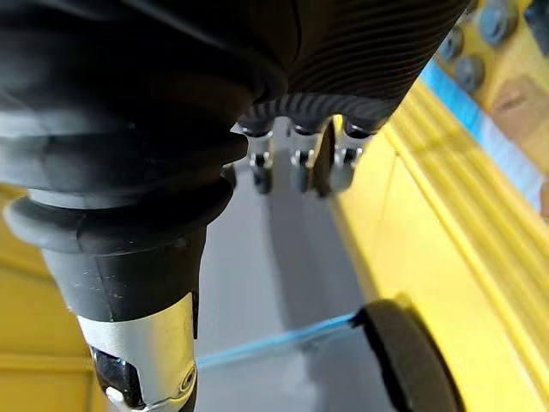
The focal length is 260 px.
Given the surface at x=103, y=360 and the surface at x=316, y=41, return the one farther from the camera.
Looks like the surface at x=103, y=360.
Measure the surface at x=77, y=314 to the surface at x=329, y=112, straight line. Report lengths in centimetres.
They're about 10.9 centimetres apart.
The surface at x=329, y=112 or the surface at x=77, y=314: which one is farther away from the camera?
It would be the surface at x=329, y=112.
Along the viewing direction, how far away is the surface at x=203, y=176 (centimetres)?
That's 6.2 centimetres.
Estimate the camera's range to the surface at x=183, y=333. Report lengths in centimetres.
Its depth is about 9.1 centimetres.
